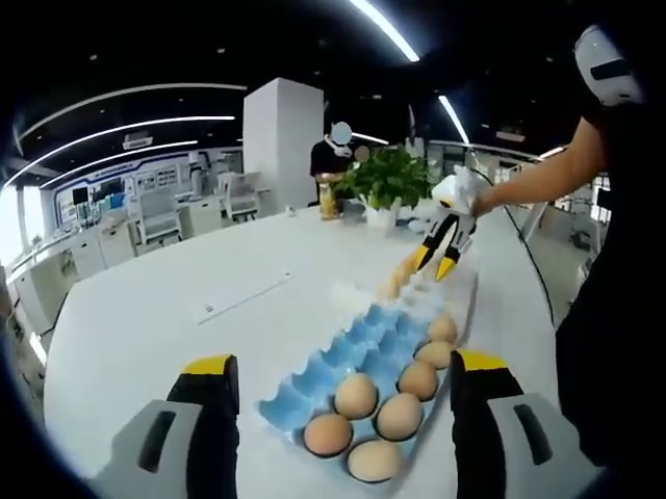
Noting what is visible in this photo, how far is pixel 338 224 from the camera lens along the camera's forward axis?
936 mm

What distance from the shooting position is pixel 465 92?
261.3 cm

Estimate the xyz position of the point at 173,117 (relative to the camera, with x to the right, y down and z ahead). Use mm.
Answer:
(-3298, -2671, 2773)

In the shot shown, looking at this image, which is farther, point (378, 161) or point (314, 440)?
point (378, 161)

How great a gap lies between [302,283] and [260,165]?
123.16 inches

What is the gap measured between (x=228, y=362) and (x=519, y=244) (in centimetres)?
100.9

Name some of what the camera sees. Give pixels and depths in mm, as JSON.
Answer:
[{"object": "white tray", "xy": [421, 299], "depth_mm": 347}, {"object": "potted plant", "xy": [386, 178], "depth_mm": 726}, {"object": "round white table", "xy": [157, 313], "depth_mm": 322}, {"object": "blue egg tray", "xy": [332, 356], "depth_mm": 247}]

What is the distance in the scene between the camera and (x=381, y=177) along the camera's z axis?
2.402 ft

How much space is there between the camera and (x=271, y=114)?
2632 millimetres

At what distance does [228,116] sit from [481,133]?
5672 mm

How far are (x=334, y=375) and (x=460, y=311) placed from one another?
0.228m

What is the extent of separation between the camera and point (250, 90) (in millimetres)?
2805

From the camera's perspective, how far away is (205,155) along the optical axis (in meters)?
4.700

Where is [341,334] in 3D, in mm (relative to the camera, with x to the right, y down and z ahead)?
(2, 105, 272)

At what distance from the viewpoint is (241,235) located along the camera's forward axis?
809mm

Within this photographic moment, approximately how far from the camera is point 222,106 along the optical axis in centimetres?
327.1

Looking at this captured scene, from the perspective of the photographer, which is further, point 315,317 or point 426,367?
point 315,317

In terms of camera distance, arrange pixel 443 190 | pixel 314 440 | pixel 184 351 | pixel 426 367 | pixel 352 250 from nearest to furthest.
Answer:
pixel 314 440
pixel 426 367
pixel 184 351
pixel 443 190
pixel 352 250
